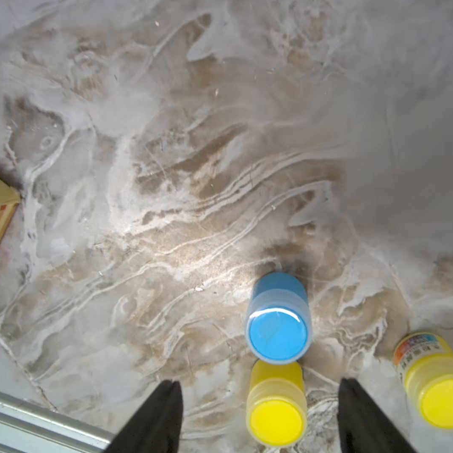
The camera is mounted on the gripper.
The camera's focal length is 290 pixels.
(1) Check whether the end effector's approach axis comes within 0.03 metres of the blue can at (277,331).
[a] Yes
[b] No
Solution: [a] Yes
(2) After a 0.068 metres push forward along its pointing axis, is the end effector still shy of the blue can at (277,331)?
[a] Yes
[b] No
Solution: [b] No
